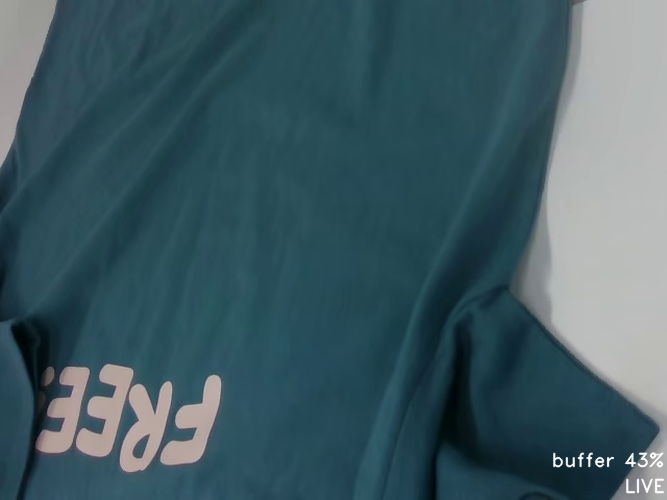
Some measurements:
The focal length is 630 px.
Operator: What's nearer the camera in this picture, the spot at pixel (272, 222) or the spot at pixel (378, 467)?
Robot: The spot at pixel (378, 467)
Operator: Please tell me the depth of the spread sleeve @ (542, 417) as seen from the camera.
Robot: 24.2cm
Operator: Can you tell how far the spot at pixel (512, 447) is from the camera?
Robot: 24.4cm
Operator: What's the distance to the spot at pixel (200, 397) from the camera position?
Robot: 34.2cm
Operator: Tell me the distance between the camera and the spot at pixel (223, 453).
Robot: 31.8cm
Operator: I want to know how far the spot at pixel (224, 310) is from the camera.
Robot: 35.8cm
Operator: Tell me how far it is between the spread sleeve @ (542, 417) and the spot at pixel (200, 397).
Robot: 18.3cm
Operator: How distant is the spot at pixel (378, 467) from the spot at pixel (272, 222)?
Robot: 16.1cm
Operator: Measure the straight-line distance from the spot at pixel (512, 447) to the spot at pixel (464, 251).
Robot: 8.5cm
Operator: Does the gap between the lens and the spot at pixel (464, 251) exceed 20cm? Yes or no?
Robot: Yes
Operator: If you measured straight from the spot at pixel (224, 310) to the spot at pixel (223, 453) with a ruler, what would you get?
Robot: 7.9cm
